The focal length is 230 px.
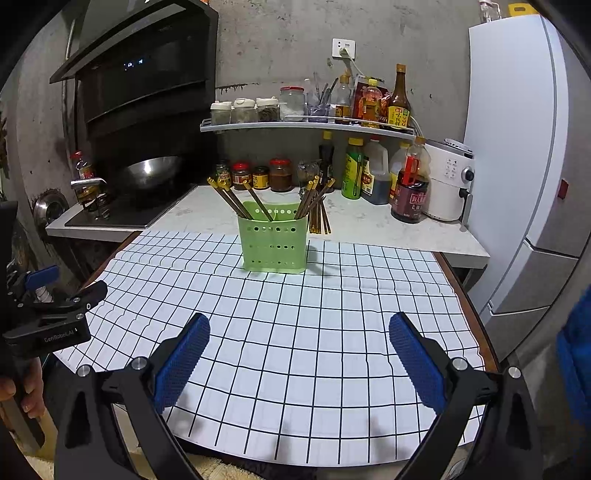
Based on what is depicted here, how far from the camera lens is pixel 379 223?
0.705m

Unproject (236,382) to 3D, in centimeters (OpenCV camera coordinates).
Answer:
(-9.0, 19.0, 28.6)

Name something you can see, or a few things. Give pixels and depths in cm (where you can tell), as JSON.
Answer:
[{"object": "white fridge", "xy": [524, 166]}, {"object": "white appliance", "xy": [449, 185], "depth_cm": 64.9}]

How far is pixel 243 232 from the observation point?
443mm

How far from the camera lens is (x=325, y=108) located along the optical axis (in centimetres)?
68.4

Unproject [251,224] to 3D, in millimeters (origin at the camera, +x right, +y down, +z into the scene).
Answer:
(-90, -54, 429)

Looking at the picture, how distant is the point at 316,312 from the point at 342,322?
50mm

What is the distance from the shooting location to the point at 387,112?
652mm

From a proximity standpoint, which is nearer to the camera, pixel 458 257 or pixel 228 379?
pixel 228 379

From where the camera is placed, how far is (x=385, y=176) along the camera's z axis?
0.779 metres

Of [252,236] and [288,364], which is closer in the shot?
[288,364]

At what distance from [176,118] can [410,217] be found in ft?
3.398

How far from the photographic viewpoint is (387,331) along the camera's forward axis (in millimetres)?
367

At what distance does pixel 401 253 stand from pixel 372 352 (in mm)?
328

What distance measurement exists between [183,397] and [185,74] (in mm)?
1059

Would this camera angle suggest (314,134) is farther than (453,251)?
Yes

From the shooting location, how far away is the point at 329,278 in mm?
480

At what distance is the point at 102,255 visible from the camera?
87.7 cm
